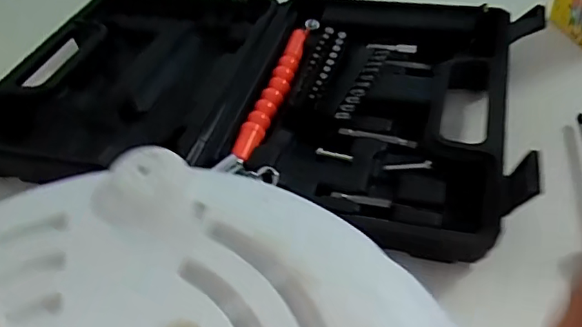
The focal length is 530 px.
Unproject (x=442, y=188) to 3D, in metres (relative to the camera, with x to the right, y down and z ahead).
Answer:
(0.081, 0.014, 0.287)

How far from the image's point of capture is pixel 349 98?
341 mm

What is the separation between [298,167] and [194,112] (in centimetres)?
8.0

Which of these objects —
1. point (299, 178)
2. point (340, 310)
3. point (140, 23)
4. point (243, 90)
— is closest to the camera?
point (340, 310)

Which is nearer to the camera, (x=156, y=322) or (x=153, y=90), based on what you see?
(x=156, y=322)

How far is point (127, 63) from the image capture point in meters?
0.414

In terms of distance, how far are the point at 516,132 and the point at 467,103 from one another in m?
0.142

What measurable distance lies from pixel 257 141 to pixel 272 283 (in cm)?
19.2

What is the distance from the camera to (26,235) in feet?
0.520

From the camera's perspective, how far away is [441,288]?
265 mm

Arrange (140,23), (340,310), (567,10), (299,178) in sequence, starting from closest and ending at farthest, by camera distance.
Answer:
(340,310) < (299,178) < (567,10) < (140,23)

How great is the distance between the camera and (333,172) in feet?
1.011

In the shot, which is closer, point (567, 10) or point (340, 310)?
point (340, 310)

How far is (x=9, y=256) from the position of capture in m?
0.154

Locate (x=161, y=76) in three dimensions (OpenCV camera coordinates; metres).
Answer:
(-0.096, -0.065, 0.395)

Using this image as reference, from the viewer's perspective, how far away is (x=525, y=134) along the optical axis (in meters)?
0.477

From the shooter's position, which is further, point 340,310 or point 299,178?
point 299,178

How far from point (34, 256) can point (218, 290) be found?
5.6 cm

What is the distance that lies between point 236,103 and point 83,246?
201 mm

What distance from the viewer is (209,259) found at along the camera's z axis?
147 mm

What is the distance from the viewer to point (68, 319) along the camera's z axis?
0.138 metres

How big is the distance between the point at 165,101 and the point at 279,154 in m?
0.098

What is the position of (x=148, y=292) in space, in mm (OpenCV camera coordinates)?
(-38, 34, 141)
